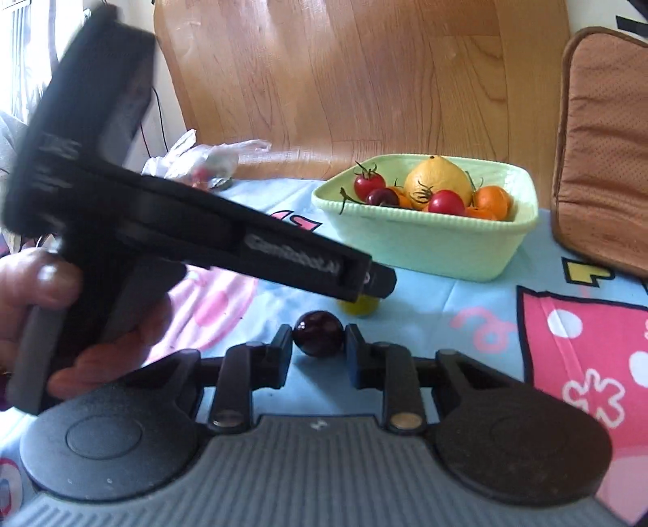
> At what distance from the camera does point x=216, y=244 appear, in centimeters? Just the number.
8.1
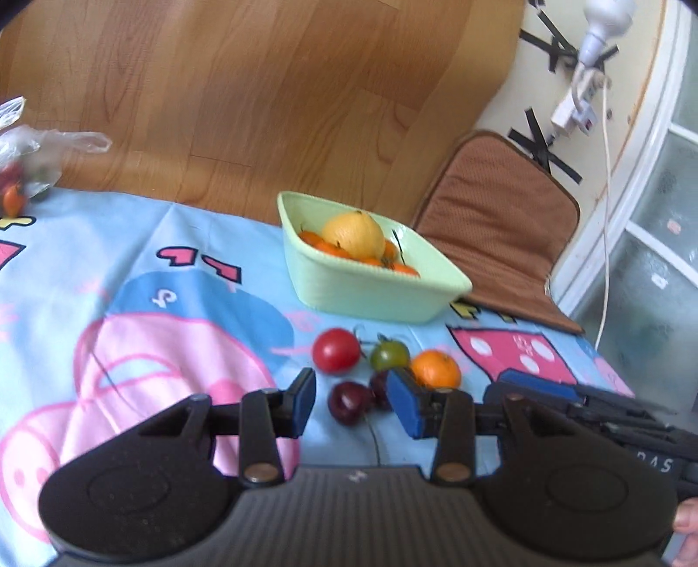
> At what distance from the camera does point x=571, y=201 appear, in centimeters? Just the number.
52.4
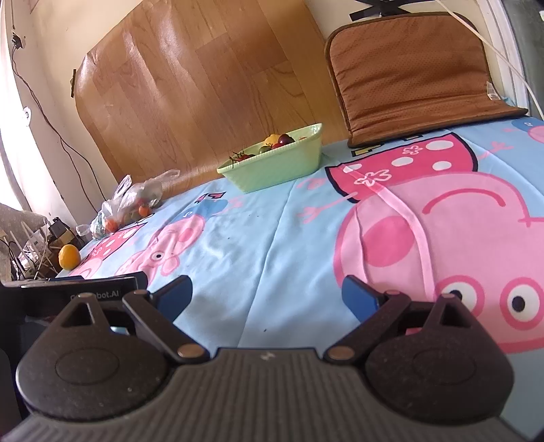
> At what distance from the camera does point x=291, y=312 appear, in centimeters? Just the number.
15.6
